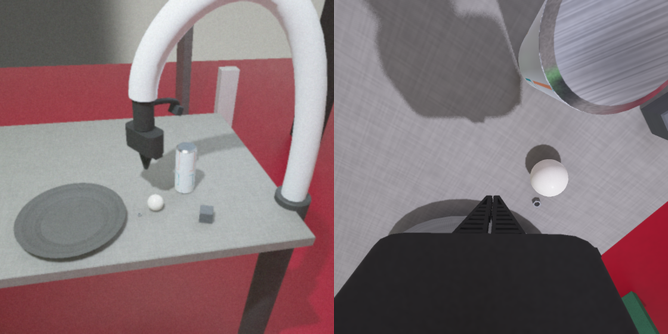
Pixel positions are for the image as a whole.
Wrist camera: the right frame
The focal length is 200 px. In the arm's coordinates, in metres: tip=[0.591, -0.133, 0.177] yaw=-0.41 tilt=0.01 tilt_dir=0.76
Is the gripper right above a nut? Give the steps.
Nut: pixel (537, 204)
Spot straight below the gripper: (497, 155)
Offset right in the image ≈ 0.050 m
Offset up in the image ≈ -0.067 m
Image right, in the arm's axes = (cos(yaw), sin(yaw)) = (cos(-0.41), sin(-0.41)) = (0.917, -0.399)
Image up, in the arm's axes = (-sin(yaw), cos(yaw)) = (0.399, 0.917)
Move = offset right × image right + offset up × image up = 0.050 × (0.917, -0.399) + (-0.067) × (0.399, 0.917) = (0.019, -0.081) m
Goal = tip + move = (0.591, -0.133) + (0.019, -0.081) = (0.610, -0.214) m
Length of the move = √(0.019² + (-0.081)²) = 0.083 m
Lined up (within 0.02 m)? 0.083 ≥ 0.02, so no
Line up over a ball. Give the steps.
Ball: pixel (549, 177)
Spot straight below the gripper: (497, 155)
Offset right in the image ≈ 0.052 m
Offset up in the image ≈ -0.009 m
Image right, in the arm's axes = (cos(yaw), sin(yaw)) = (cos(-0.41), sin(-0.41)) = (0.917, -0.399)
Image up, in the arm's axes = (-sin(yaw), cos(yaw)) = (0.399, 0.917)
Move = offset right × image right + offset up × image up = 0.052 × (0.917, -0.399) + (-0.009) × (0.399, 0.917) = (0.044, -0.029) m
Goal = tip + move = (0.591, -0.133) + (0.044, -0.029) = (0.635, -0.162) m
Length of the move = √(0.044² + (-0.029)²) = 0.053 m
Lined up already (within 0.02 m)? 0.053 ≥ 0.02, so no
